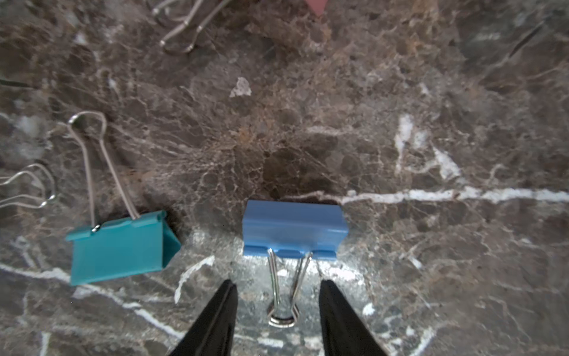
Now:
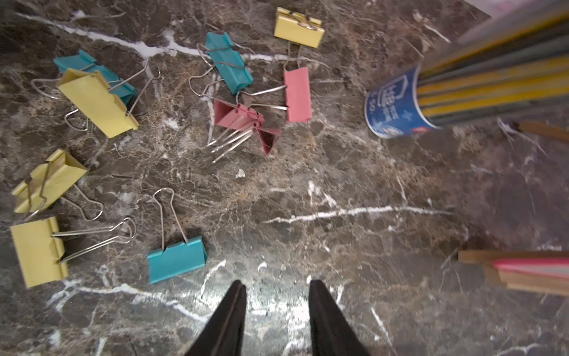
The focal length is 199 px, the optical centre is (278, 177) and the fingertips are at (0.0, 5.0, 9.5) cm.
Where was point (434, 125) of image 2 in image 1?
out of view
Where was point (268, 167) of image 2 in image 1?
[306, 75]
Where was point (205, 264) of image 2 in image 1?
[173, 261]
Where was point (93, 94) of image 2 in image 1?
out of view
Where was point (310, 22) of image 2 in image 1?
out of view
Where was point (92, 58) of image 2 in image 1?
out of view
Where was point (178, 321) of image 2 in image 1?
[144, 331]
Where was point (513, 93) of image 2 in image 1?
out of view
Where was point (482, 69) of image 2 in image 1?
out of view
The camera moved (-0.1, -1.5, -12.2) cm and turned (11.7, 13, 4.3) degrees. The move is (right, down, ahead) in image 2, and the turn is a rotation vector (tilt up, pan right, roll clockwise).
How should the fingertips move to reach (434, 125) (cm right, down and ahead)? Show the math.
In image 1: out of view, so can't triangulate
Depth ≈ 18.6 cm
Right of the camera ≈ 14.6 cm
Down from the camera ≈ -4.6 cm
Offset = (right, down, depth) − fingertips = (14.6, -4.6, 18.6) − (0.0, 5.0, 9.5) = (14.6, -9.6, 9.1) cm
Between the fingers? no
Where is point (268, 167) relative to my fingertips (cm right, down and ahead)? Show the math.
In image 1: (306, 75)
Lens distortion: small
Corrected for the turn = (306, 75) rotated by (-11.7, -13, -4.3) degrees = (254, 122)
Disparity in y = 122 − 167 = -45 px
Pixels from centre = 122 − 177 = -55 px
Depth = (focal length × move down − pixels from centre × move ahead) ÷ disparity = (199 × (-1.5) − (-55) × (-12.2)) ÷ (-45) = (-298.5 − 671) ÷ (-45) = -969.5 ÷ (-45) = 21.5 cm
Right of the camera = (x − centre x) × depth ÷ focal length = (268 − 278) × 21.5 ÷ 199 = -1.1 cm
Down from the camera = (y − centre y) × depth ÷ focal length = (167 − 177) × 21.5 ÷ 199 = -1.1 cm
Offset = (right, down, depth) − fingertips = (-1.1, -1.1, 21.5) − (0.0, 5.0, 9.5) = (-1.1, -6.1, 12.0) cm
Between the fingers? no
